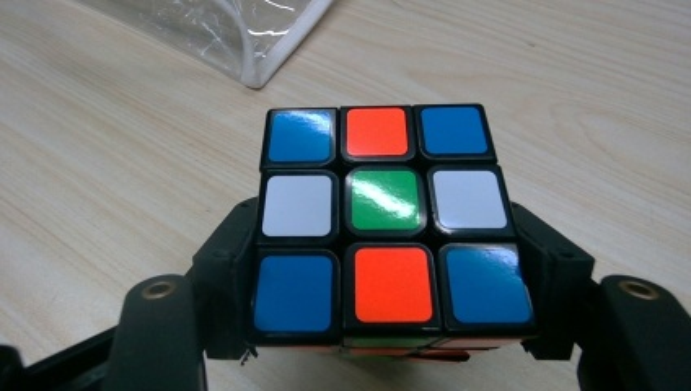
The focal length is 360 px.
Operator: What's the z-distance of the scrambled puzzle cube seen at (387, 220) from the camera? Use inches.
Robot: Maybe 2.7 in.
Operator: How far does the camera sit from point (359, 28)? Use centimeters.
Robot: Roughly 21.1 cm.
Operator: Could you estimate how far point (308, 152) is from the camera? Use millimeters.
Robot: Roughly 76 mm from the viewpoint.
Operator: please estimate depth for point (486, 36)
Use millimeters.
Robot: Its depth is about 207 mm.
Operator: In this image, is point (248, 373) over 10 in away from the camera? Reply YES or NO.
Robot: NO
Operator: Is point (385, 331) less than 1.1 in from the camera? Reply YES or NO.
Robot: NO
